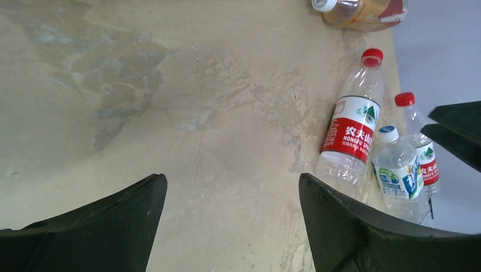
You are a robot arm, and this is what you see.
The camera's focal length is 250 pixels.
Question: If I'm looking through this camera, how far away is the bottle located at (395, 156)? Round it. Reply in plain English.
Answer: The camera is separated from the bottle located at (395, 156) by 43 centimeters.

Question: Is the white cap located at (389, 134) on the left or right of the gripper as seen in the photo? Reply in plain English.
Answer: With the gripper as reference, the white cap located at (389, 134) sits to the right.

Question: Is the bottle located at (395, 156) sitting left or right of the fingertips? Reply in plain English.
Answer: In the photo, the bottle located at (395, 156) is found to the right of the gripper.

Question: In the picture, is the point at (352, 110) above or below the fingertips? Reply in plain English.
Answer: The point at (352, 110) appears above the fingertips in the picture.

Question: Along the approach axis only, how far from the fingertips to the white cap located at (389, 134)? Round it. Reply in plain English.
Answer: Moving straight along its axis, the tool tip reaches the level of the white cap located at (389, 134) after 20 centimeters.

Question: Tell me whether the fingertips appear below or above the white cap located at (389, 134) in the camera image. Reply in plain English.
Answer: In the camera image, the fingertips are below the white cap located at (389, 134).

